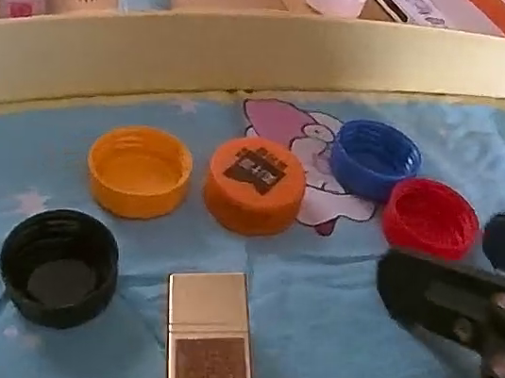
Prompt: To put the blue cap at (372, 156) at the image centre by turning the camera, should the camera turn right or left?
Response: Right.

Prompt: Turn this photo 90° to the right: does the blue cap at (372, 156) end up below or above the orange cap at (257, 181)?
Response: Below.

